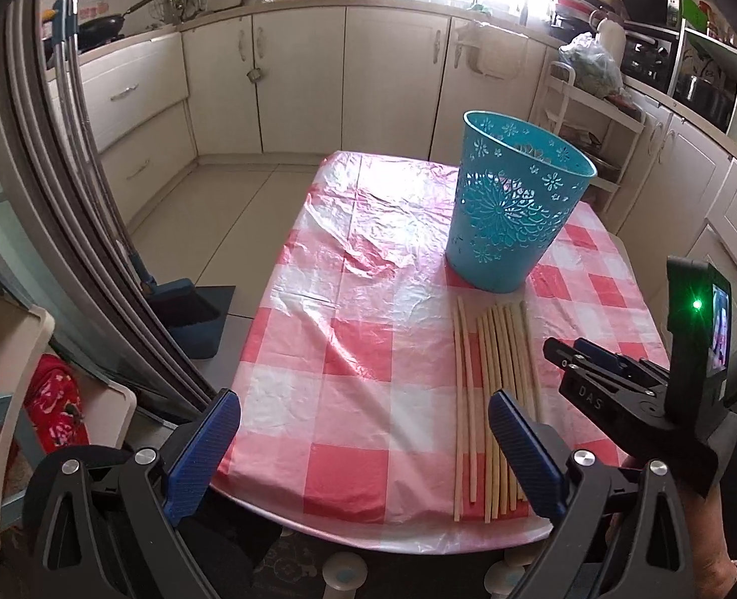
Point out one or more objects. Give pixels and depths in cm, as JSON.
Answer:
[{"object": "dustpan", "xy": [189, 320], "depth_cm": 59.9}, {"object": "upright teal openwork basket", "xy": [510, 200], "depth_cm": 22.6}, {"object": "table", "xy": [365, 290], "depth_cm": 30.1}]

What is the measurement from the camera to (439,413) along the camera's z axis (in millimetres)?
224

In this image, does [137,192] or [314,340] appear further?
[137,192]

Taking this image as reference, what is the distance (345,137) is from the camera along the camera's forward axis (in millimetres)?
1173

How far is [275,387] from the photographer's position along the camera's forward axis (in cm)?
22.6

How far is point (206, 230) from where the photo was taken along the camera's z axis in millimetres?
1003

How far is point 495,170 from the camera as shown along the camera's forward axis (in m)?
0.218

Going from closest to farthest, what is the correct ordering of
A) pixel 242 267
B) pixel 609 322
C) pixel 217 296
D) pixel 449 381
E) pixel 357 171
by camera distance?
pixel 449 381
pixel 609 322
pixel 357 171
pixel 217 296
pixel 242 267

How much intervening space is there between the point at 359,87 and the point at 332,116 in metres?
0.176

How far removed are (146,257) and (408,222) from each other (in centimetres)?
100.8

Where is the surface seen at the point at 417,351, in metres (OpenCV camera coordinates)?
(0.043, 0.045, 0.261)

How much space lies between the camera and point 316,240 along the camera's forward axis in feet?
1.117

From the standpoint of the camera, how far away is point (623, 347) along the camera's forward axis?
0.273 m

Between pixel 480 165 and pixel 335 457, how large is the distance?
0.830 ft

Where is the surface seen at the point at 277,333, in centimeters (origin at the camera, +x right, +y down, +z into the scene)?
(-7.8, 2.9, 25.8)

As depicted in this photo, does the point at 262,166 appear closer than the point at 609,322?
No

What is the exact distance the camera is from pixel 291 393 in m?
0.225

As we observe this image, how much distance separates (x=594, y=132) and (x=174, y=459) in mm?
1476
